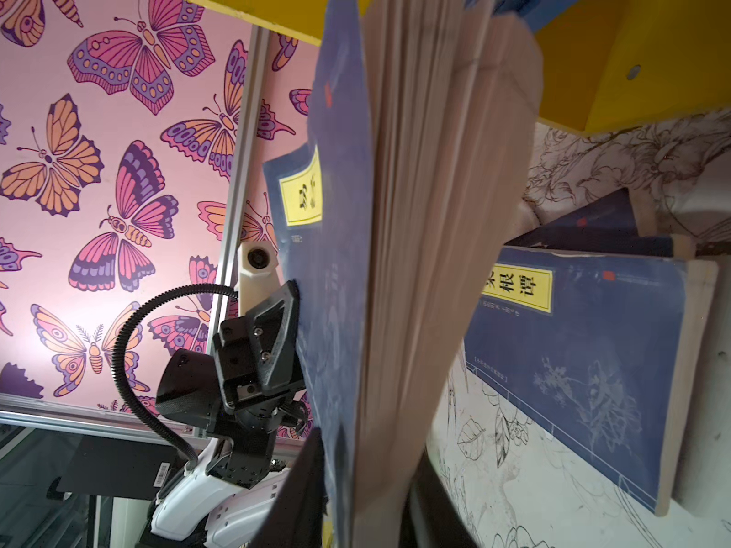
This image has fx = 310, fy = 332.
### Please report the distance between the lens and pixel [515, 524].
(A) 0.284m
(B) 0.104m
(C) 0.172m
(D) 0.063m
A

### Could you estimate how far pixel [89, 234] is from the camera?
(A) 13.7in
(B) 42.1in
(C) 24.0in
C

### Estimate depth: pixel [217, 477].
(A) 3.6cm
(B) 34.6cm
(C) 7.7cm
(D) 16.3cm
B

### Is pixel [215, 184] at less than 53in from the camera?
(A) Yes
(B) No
A

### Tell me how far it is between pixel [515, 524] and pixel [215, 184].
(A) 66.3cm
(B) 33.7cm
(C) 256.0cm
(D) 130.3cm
A

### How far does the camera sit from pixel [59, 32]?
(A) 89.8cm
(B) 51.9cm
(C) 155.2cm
B

